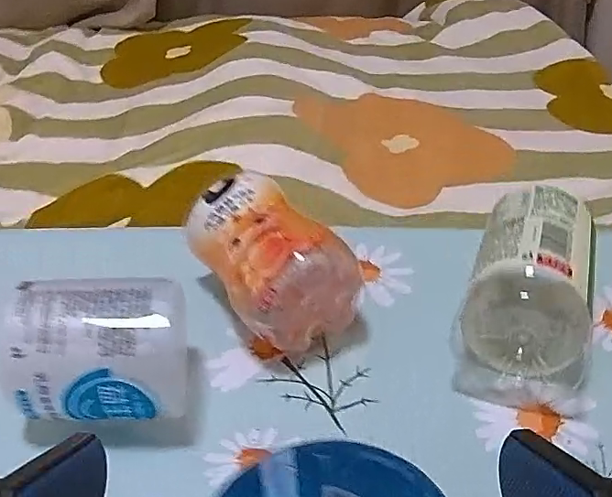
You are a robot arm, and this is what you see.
line length the surface at (x=228, y=485) to the surface at (x=475, y=338): 0.167 m
line length the surface at (x=562, y=351) to the surface at (x=274, y=358): 0.133 m
line length the surface at (x=48, y=378) to the surface at (x=352, y=181): 0.580 m
farther item, the surface at (x=31, y=361) vs the surface at (x=475, y=338): the surface at (x=475, y=338)
sensor-to-surface at (x=48, y=378) distance: 0.250 m
the surface at (x=228, y=485) z-depth: 0.165 m
the surface at (x=562, y=351) z-depth: 0.285 m
distant one of the surface at (x=352, y=181), the surface at (x=274, y=358): the surface at (x=352, y=181)
